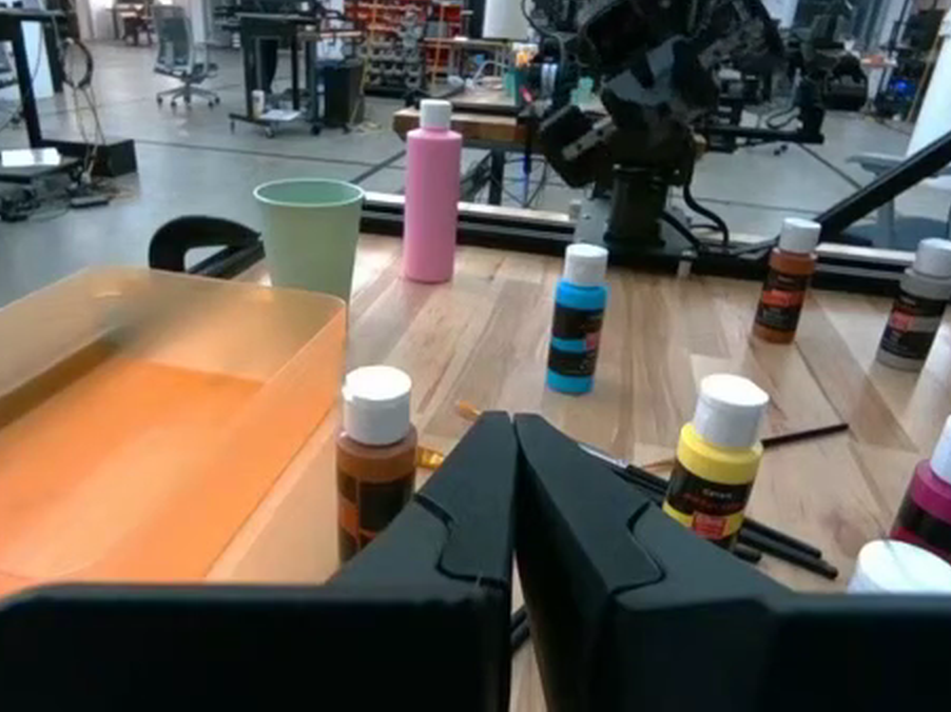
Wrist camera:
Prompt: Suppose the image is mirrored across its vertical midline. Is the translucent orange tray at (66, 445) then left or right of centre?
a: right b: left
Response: a: right

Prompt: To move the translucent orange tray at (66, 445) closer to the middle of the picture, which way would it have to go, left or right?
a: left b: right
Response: b: right

